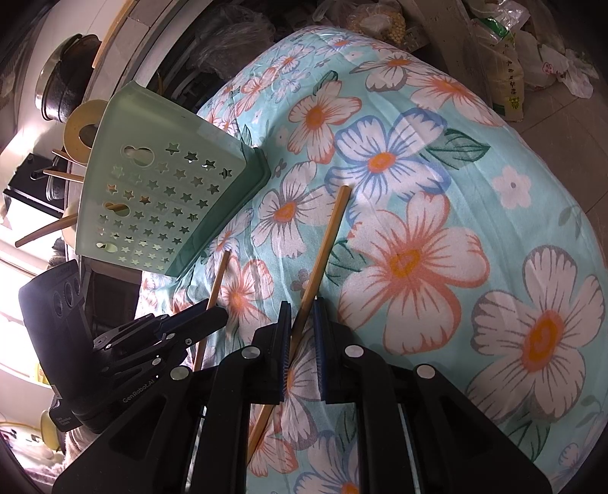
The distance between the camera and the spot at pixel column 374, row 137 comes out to 11.3 centimeters.
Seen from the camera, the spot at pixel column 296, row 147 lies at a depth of 16.2 centimeters.
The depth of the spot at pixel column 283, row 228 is 15.0 centimeters.
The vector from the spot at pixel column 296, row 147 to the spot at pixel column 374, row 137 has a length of 6.8 centimeters.
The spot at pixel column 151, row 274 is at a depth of 30.0 centimeters.
